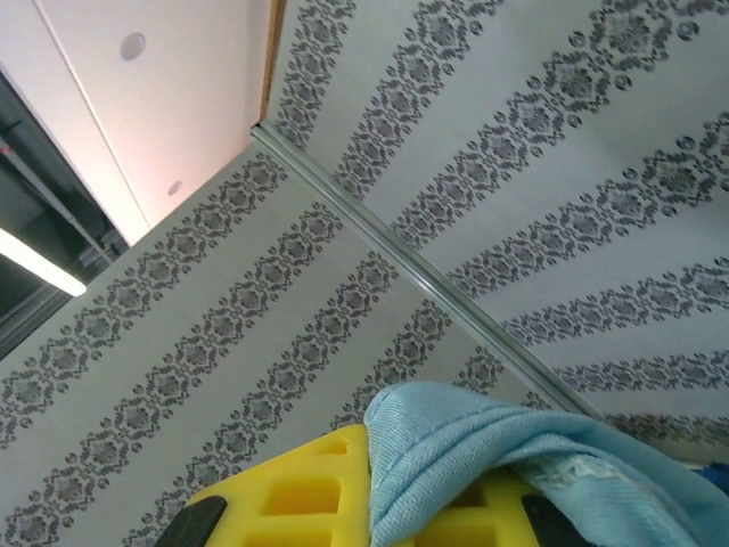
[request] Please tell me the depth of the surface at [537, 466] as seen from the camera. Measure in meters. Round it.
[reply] Somewhere near 0.07m.
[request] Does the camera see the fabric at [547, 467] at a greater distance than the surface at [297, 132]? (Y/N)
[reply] N
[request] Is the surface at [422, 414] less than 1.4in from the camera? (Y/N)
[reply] N
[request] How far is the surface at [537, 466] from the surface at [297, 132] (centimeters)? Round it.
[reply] 76cm
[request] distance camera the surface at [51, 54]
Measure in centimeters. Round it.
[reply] The surface at [51, 54] sits about 170cm away.
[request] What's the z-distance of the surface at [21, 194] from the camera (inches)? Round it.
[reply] It's roughly 121in from the lens.
